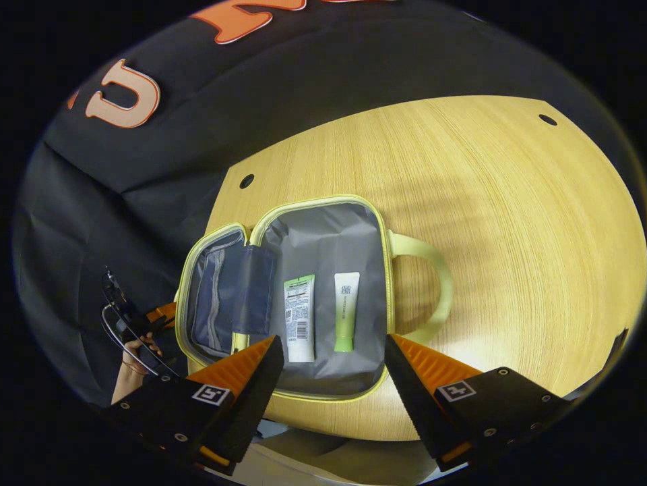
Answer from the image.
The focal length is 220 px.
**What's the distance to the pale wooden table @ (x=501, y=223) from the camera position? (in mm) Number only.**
232

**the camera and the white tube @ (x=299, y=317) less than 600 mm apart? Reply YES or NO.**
YES

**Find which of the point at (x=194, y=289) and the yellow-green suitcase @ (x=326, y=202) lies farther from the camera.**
point at (x=194, y=289)

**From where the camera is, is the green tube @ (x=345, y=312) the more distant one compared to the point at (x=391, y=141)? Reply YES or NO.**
NO

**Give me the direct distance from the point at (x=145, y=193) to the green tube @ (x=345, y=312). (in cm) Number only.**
77.5

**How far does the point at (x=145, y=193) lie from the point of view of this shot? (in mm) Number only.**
550

